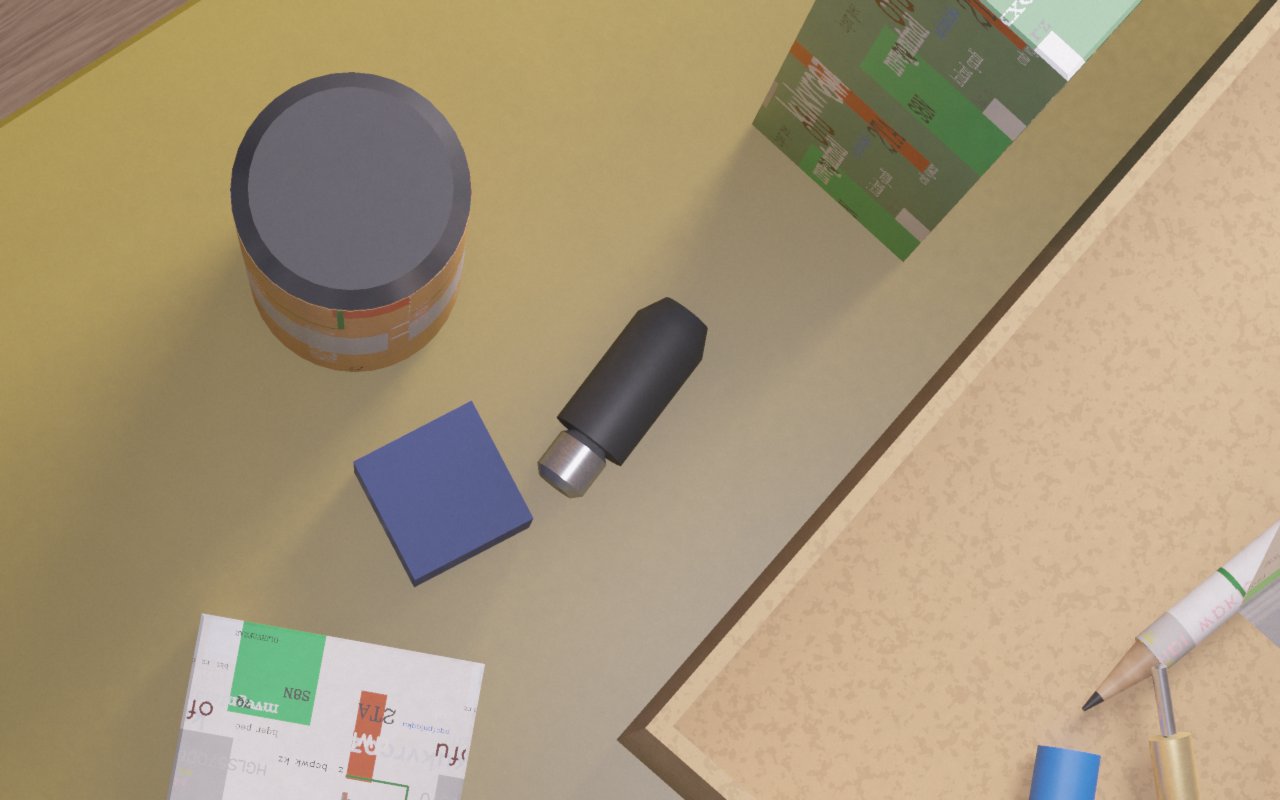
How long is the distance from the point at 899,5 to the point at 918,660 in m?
0.246

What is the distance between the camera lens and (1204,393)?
1.073 m

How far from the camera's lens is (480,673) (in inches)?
40.59

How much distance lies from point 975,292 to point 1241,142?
3.07 inches

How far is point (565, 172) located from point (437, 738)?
0.488ft

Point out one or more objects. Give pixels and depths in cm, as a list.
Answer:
- can (352,219): 93.3 cm

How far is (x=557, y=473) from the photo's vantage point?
3.436 ft

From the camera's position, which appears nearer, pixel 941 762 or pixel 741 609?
pixel 741 609

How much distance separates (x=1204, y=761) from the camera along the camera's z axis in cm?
106.4

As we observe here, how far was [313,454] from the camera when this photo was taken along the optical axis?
1.061 m

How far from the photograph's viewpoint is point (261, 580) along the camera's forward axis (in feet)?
3.469

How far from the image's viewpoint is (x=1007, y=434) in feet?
3.507

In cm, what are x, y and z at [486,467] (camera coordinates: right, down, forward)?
(-3.7, 1.6, 103.1)

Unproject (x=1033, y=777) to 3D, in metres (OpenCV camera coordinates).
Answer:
(0.097, 0.093, 1.053)

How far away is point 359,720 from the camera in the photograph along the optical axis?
3.373 feet

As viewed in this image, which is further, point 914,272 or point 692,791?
point 914,272

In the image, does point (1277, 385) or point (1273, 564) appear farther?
point (1277, 385)
